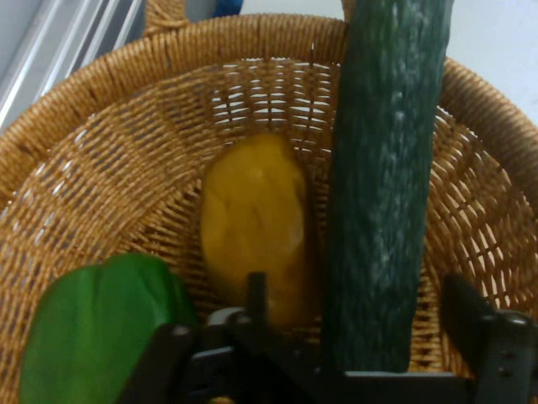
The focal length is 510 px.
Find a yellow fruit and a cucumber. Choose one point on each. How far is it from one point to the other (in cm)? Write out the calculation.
Yellow fruit: at (253, 222), depth ≈ 21.9 cm
Cucumber: at (383, 193), depth ≈ 17.9 cm
Offset in the image plane ≈ 4.9 cm
Depth offset = 21.9 - 17.9 = 4.0 cm
Total distance = √(offset in the image plane² + depth offset²) = √(4.9² + 4.0²) = 6.3 cm
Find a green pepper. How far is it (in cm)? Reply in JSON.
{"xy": [101, 328], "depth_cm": 19.6}
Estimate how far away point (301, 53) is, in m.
0.242
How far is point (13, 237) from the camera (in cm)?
24.2
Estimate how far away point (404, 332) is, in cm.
18.1
